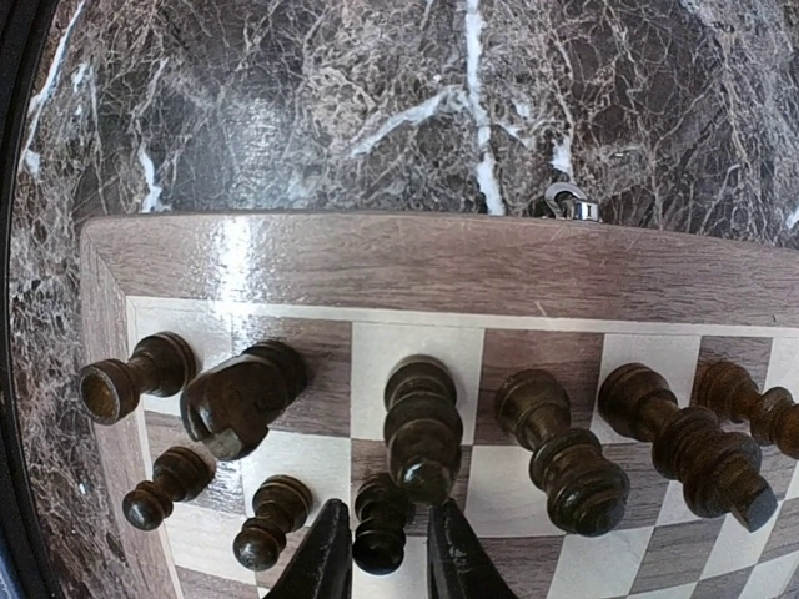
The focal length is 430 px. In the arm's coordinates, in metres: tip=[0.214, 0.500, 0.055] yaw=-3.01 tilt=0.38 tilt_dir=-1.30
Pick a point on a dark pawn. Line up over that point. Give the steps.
Dark pawn: at (181, 473)
Where the gripper would land: (389, 517)
Gap right in the image: about -0.056 m
Gap up in the image: about 0.005 m
Image right, in the arm's axes = (cos(yaw), sin(yaw)) = (cos(-3.01), sin(-3.01)) = (-0.991, -0.131)
Image up, in the arm's axes = (-sin(yaw), cos(yaw)) = (0.131, -0.991)
Move = gap right * image right + gap up * image up = -0.056 * (-0.991, -0.131) + 0.005 * (0.131, -0.991) = (0.056, 0.002) m
Goal = tip + move = (0.214, 0.500) + (0.056, 0.002) = (0.270, 0.502) m
Distance to move = sqrt(0.056^2 + 0.002^2) = 0.056 m
Lined up to begin with (within 0.02 m)? 0.056 >= 0.02, so no
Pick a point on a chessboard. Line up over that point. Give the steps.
Chessboard: at (490, 296)
Where the gripper would land: (389, 517)
Gap right in the image: about 0.023 m
Gap up in the image: about 0.052 m
Image right, in the arm's axes = (cos(yaw), sin(yaw)) = (cos(-3.01), sin(-3.01)) = (-0.991, -0.131)
Image up, in the arm's axes = (-sin(yaw), cos(yaw)) = (0.131, -0.991)
Move = gap right * image right + gap up * image up = 0.023 * (-0.991, -0.131) + 0.052 * (0.131, -0.991) = (-0.016, -0.055) m
Goal = tip + move = (0.214, 0.500) + (-0.016, -0.055) = (0.198, 0.445) m
Distance to move = sqrt((-0.016)^2 + (-0.055)^2) = 0.057 m
Lined up to begin with (within 0.02 m)? 0.057 >= 0.02, so no
